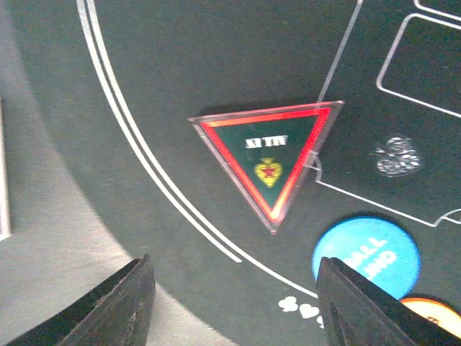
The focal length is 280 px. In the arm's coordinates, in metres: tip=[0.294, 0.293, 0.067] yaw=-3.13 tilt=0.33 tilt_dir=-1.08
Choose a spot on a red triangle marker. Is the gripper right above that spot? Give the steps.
Red triangle marker: at (271, 154)
Spot straight below the gripper: (251, 220)
Error right in the picture: about 0.009 m
Error up in the picture: about 0.035 m
Picture right, in the arm's axes = (cos(yaw), sin(yaw)) = (cos(-3.13), sin(-3.13)) = (-1.000, -0.012)
Picture up, in the arm's axes = (-sin(yaw), cos(yaw)) = (0.012, -1.000)
Move = error right * picture right + error up * picture up = 0.009 * (-1.000, -0.012) + 0.035 * (0.012, -1.000) = (-0.009, -0.035) m
Target = tip + move = (0.294, 0.293) + (-0.009, -0.035) = (0.285, 0.258) m
Length of the move = sqrt((-0.009)^2 + (-0.035)^2) = 0.036 m
Lined up (within 0.02 m)? 0.036 >= 0.02, so no
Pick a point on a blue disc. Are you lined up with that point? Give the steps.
Blue disc: at (366, 256)
Spot straight below the gripper: (251, 220)
Error right in the picture: about 0.057 m
Error up in the picture: about -0.015 m
Picture right, in the arm's axes = (cos(yaw), sin(yaw)) = (cos(-3.13), sin(-3.13)) = (-1.000, -0.012)
Picture up, in the arm's axes = (-sin(yaw), cos(yaw)) = (0.012, -1.000)
Move = error right * picture right + error up * picture up = 0.057 * (-1.000, -0.012) + (-0.015) * (0.012, -1.000) = (-0.057, 0.014) m
Target = tip + move = (0.294, 0.293) + (-0.057, 0.014) = (0.237, 0.307) m
Length of the move = sqrt((-0.057)^2 + 0.014^2) = 0.059 m
Lined up (within 0.02 m)? 0.059 >= 0.02, so no
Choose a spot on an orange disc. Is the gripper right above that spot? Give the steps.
Orange disc: at (432, 307)
Spot straight below the gripper: (251, 220)
Error right in the picture: about 0.090 m
Error up in the picture: about -0.039 m
Picture right, in the arm's axes = (cos(yaw), sin(yaw)) = (cos(-3.13), sin(-3.13)) = (-1.000, -0.012)
Picture up, in the arm's axes = (-sin(yaw), cos(yaw)) = (0.012, -1.000)
Move = error right * picture right + error up * picture up = 0.090 * (-1.000, -0.012) + (-0.039) * (0.012, -1.000) = (-0.090, 0.038) m
Target = tip + move = (0.294, 0.293) + (-0.090, 0.038) = (0.204, 0.331) m
Length of the move = sqrt((-0.090)^2 + 0.038^2) = 0.098 m
Lined up (within 0.02 m)? 0.098 >= 0.02, so no
